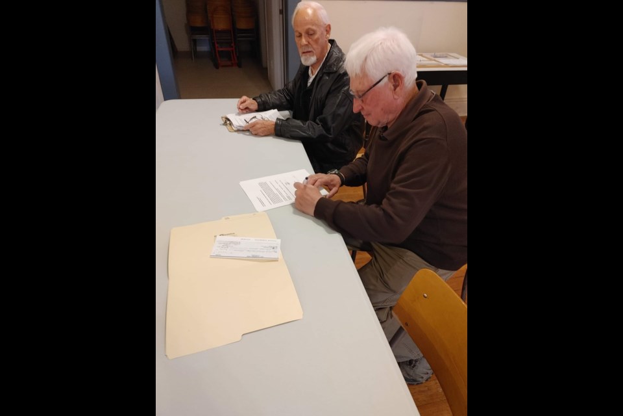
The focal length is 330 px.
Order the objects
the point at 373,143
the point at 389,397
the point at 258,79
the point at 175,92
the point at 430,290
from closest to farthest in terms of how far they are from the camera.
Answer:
the point at 389,397
the point at 430,290
the point at 373,143
the point at 175,92
the point at 258,79

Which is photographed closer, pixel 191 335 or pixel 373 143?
pixel 191 335

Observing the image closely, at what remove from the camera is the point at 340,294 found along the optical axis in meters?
0.81

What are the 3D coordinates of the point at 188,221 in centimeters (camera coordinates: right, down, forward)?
(-39, 4, 104)

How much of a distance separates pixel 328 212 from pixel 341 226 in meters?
0.06

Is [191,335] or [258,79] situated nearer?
[191,335]

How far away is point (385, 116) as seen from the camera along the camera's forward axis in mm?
1146

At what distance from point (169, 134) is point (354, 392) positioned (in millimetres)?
1438

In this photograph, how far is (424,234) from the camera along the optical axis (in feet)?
3.84

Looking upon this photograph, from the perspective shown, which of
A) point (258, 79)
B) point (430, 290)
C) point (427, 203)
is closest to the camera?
point (430, 290)

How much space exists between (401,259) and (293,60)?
2519mm

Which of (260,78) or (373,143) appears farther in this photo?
(260,78)

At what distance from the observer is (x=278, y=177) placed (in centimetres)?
129

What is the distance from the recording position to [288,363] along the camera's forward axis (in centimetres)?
66

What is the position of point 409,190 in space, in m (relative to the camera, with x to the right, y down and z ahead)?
(0.29, -0.05, 0.97)

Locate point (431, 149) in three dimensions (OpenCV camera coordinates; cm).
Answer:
(35, -17, 98)

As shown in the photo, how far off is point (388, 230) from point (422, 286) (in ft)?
0.80

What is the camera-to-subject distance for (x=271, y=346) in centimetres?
69

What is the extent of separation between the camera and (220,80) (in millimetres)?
4676

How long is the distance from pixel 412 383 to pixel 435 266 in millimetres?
576

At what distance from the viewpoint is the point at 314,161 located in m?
1.88

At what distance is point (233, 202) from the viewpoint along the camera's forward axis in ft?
3.74

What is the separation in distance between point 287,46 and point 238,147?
1957mm
